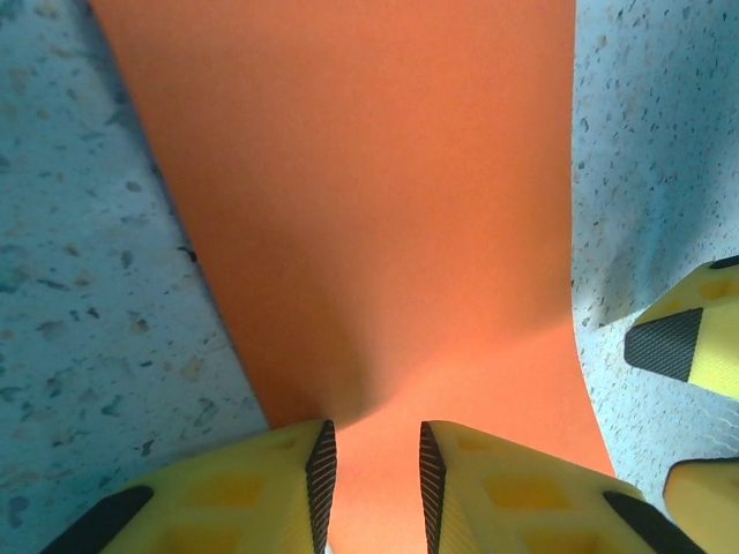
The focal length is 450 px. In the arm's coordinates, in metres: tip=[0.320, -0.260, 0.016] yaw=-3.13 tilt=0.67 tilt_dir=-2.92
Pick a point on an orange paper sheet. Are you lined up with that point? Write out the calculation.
Orange paper sheet: pixel (363, 156)
Going straight down, the gripper lands at: (357, 425)
Offset right in the picture ≈ 0.002 m
Offset up in the picture ≈ 0.057 m
Picture right, in the arm's axes = (cos(yaw), sin(yaw)) = (cos(-3.13), sin(-3.13)) = (-1.000, -0.012)
Picture up, in the arm's axes = (-sin(yaw), cos(yaw)) = (0.012, -1.000)
Move = offset right × picture right + offset up × picture up = 0.002 × (-1.000, -0.012) + 0.057 × (0.012, -1.000) = (-0.001, -0.057) m
Target = tip + move = (0.320, -0.260) + (-0.001, -0.057) = (0.319, -0.317) m
Distance to move = √((-0.001)² + (-0.057)²) = 0.057 m
Lined up (within 0.02 m)? 0.057 ≥ 0.02, so no
